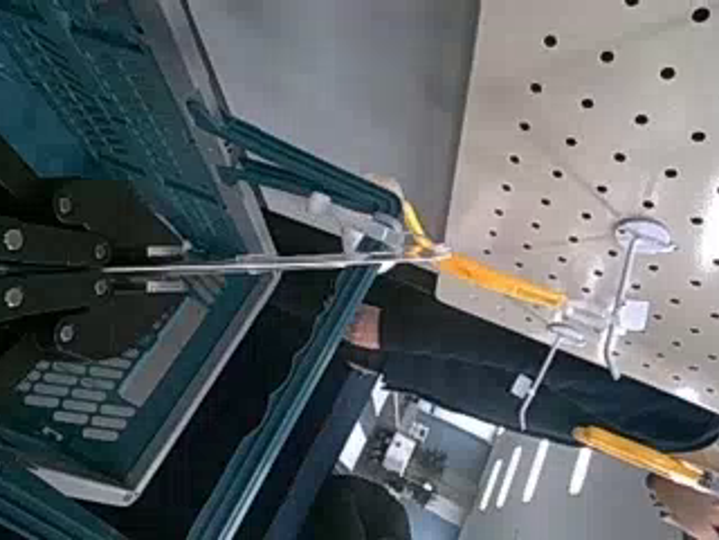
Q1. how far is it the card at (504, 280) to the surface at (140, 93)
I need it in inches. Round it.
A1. 9in

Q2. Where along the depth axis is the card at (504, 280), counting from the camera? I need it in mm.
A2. 305mm

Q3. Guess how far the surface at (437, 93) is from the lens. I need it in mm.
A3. 352mm

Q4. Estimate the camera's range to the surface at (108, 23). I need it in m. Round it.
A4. 0.24m

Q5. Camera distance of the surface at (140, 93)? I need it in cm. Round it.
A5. 27cm

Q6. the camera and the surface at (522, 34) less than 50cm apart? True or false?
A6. true

